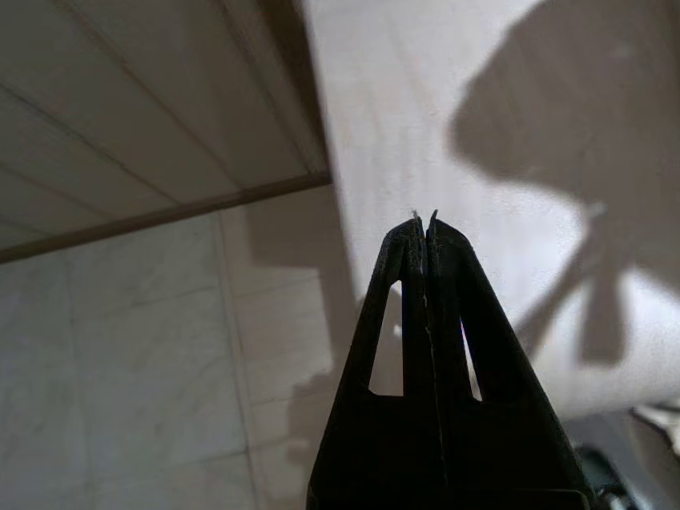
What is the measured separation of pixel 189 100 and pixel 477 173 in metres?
0.409

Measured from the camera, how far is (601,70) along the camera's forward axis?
0.237m

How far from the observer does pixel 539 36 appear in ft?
0.793

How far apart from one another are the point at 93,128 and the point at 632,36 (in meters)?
0.514

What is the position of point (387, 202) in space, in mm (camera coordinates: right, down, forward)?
(21, -23, 233)

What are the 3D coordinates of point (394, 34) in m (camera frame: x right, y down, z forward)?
(0.026, -0.105, 0.247)

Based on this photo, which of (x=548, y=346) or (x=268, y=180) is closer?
(x=548, y=346)

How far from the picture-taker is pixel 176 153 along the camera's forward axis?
668 millimetres

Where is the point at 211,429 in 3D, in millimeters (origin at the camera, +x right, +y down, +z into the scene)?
(-217, 297, 905)

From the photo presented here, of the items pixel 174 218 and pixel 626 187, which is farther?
pixel 174 218

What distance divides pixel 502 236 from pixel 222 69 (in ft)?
1.272

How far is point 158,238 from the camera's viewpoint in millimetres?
920

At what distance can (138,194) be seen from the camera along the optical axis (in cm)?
76.0

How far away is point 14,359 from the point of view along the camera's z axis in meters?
0.889

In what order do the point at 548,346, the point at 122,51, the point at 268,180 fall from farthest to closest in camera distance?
1. the point at 268,180
2. the point at 122,51
3. the point at 548,346

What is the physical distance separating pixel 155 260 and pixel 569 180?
2.624 feet

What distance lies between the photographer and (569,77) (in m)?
0.237

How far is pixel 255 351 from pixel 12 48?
22.97 inches

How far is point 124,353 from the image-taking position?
0.877 meters

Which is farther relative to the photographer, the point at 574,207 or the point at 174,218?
the point at 174,218

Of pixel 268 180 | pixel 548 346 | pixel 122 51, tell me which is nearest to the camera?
pixel 548 346

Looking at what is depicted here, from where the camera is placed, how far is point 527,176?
0.231 meters

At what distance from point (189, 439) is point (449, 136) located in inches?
32.29
